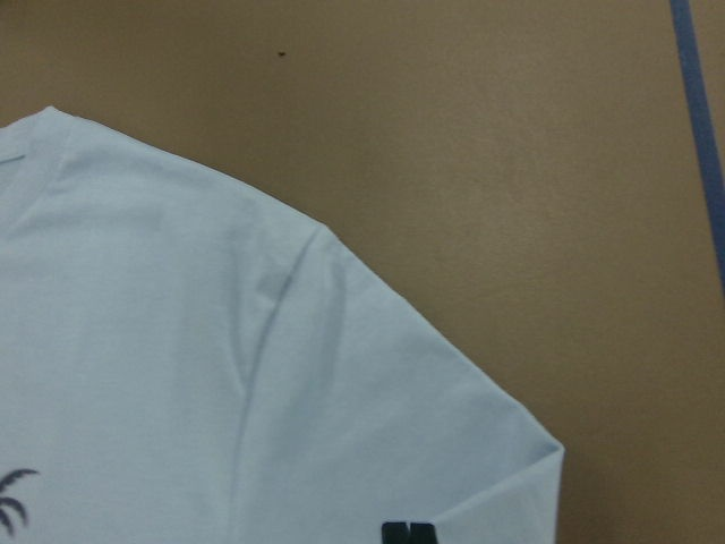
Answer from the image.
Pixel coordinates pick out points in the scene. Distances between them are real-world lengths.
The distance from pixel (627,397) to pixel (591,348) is 0.9 in.
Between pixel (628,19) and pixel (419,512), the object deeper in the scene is pixel (628,19).
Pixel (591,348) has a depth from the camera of 8.9 in.
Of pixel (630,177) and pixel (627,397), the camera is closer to pixel (627,397).
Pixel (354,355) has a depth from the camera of 9.0 in.
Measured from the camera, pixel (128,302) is 9.5 in away.
